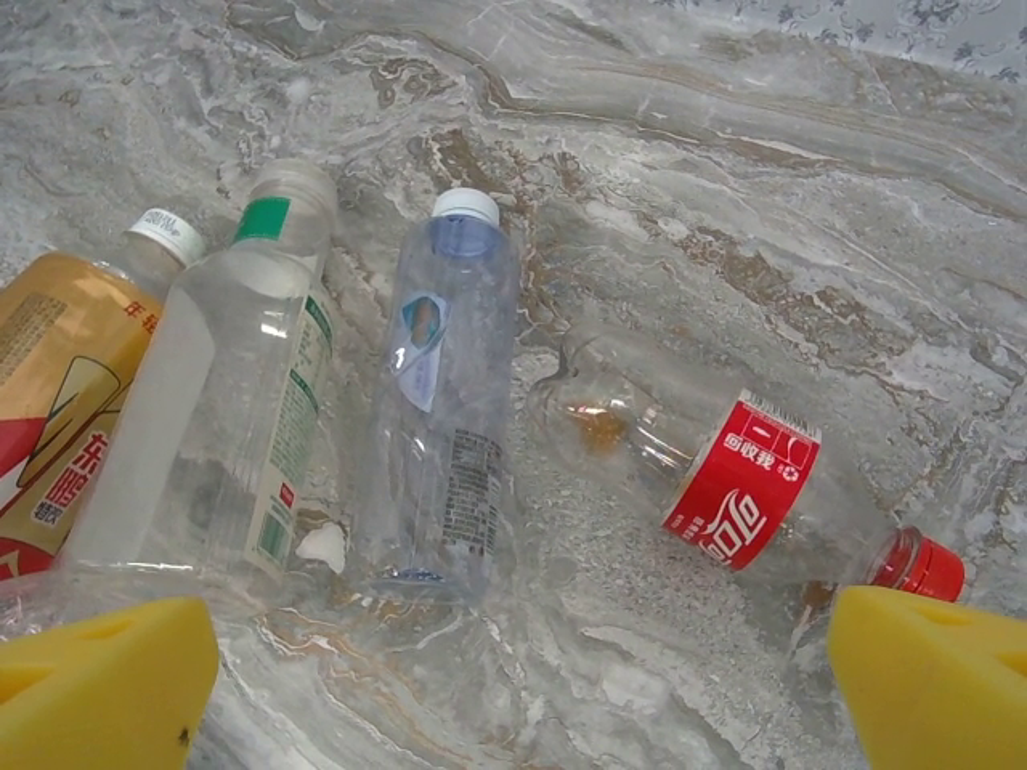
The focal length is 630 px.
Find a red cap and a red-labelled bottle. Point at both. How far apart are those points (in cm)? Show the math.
Red cap: at (936, 576), depth ≈ 20.6 cm
Red-labelled bottle: at (743, 480), depth ≈ 20.5 cm
Gap in the image plane ≈ 7.3 cm
Depth gap = 20.6 - 20.5 = 0.1 cm
Total distance = sqrt(gap in the image plane^2 + depth gap^2) = sqrt(7.3^2 + 0.1^2) = 7.3 cm
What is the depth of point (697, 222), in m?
0.335
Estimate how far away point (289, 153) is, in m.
0.362
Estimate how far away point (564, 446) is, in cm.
27.6
